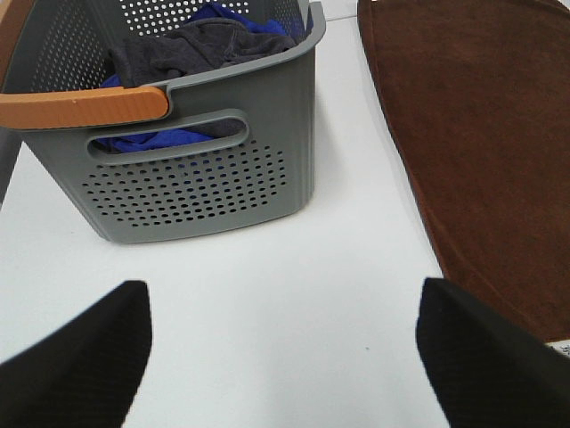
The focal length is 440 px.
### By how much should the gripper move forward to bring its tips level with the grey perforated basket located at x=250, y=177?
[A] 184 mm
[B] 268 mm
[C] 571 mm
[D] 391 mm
[B] 268 mm

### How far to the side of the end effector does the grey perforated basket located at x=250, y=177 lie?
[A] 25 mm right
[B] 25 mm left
[B] 25 mm left

